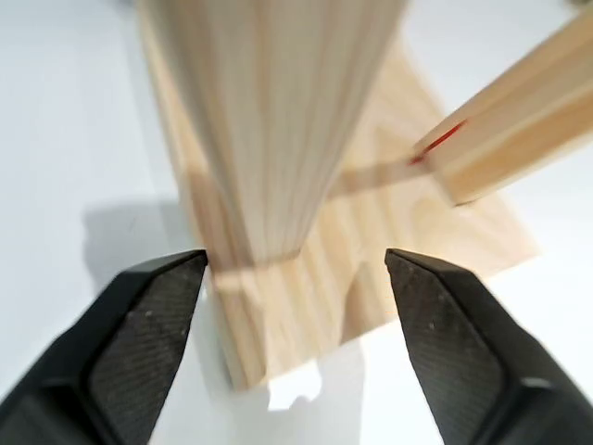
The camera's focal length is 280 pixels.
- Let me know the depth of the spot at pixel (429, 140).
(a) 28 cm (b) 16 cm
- b
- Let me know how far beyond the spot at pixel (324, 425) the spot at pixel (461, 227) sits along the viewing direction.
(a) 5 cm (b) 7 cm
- a
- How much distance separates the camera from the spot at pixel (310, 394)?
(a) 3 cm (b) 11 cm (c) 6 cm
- b
